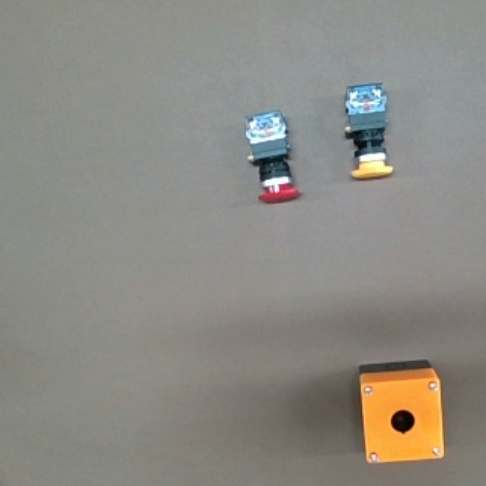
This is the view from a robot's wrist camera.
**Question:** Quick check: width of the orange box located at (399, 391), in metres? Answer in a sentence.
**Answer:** It's about 0.072 meters across.

